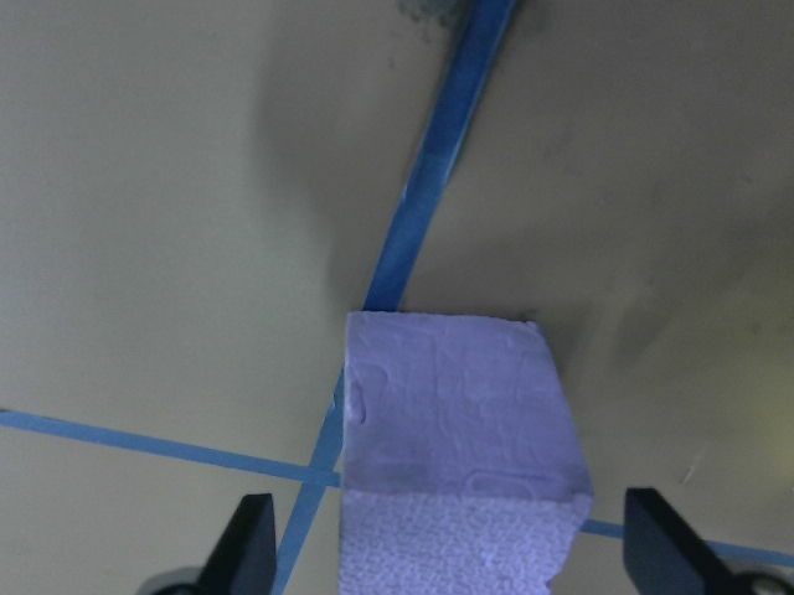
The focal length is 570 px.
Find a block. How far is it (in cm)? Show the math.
Position in the image: (459, 433)
Endpoints: (343, 452), (583, 458)
Size in pixels = sqrt((583 - 343)**2 + (458 - 452)**2) = 240 px
Physical size ~ 5.7 cm
Distance from the camera = focal length * physical size / size in pixels = 570 * 5.7 / 240 = 13.5 cm
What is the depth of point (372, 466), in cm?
13.0
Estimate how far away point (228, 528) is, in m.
0.126
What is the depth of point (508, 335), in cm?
17.0
